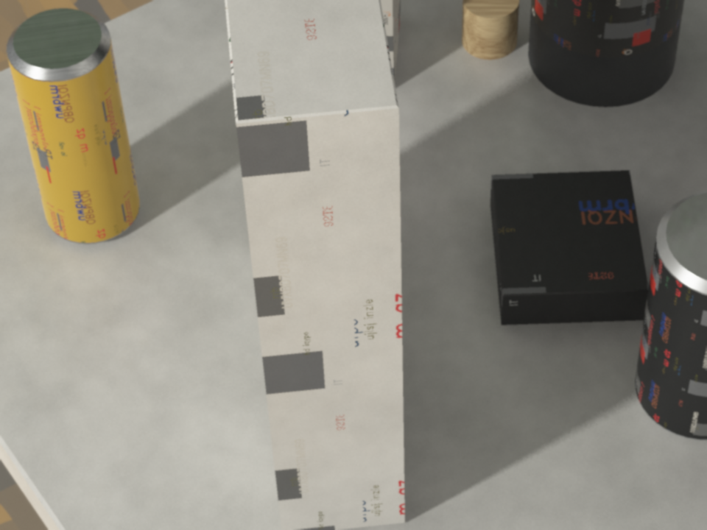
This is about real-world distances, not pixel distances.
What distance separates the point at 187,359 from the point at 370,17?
311mm

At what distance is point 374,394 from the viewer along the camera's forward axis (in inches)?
32.06

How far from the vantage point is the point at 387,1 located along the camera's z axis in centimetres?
103.9

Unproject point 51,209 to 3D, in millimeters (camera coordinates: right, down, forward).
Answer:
(-165, -30, 1004)

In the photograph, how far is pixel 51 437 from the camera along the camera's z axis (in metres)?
0.938

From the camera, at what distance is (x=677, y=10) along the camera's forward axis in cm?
104.6

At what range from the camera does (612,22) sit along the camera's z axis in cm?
102.6

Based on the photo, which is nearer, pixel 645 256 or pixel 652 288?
pixel 652 288

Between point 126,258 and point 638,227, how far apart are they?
280 mm

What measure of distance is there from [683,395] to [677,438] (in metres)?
0.038

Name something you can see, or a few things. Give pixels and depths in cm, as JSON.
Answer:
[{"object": "can", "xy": [74, 124], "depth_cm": 94.4}]

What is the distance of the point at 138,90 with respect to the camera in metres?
1.098

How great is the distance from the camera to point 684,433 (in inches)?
36.21

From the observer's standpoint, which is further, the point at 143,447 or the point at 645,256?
the point at 645,256

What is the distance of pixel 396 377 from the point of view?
2.647 ft

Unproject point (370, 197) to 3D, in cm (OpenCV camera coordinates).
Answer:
(0.6, -2.6, 71.5)

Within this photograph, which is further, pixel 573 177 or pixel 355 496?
pixel 573 177

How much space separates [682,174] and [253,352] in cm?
26.8
